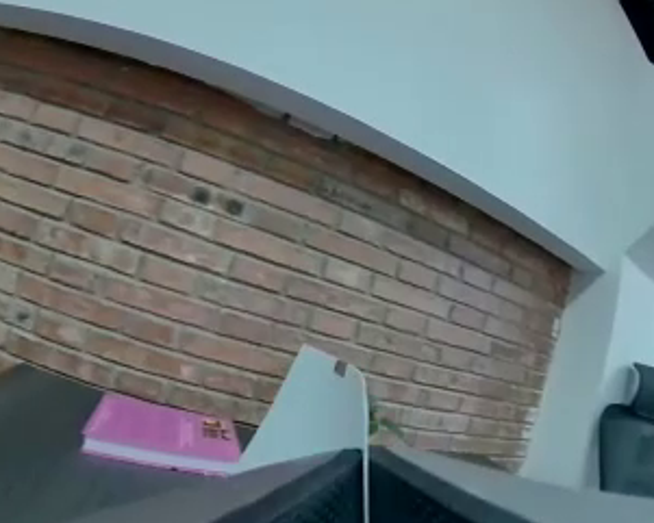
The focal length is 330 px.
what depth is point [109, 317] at Maybe 59.0 cm.
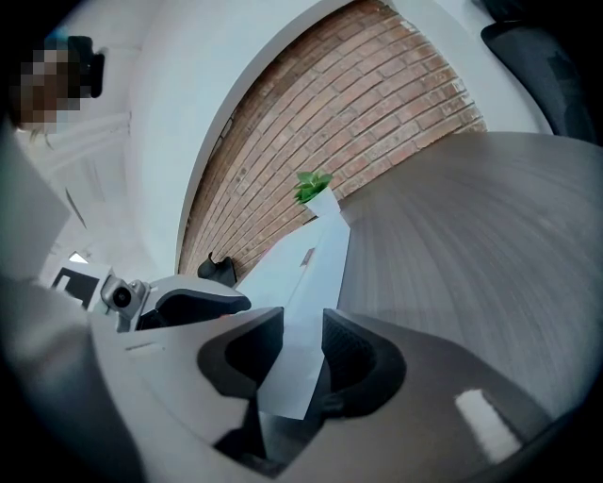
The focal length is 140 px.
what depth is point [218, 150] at Maybe 67.2 cm.
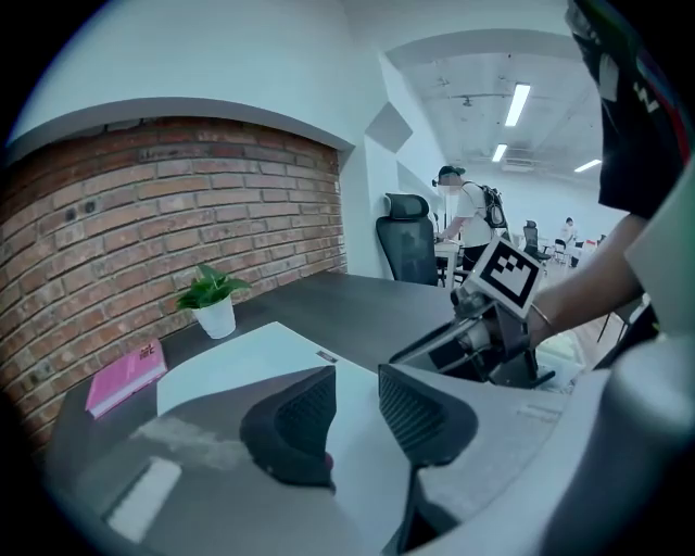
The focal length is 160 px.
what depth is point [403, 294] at Maybe 50.6 cm.
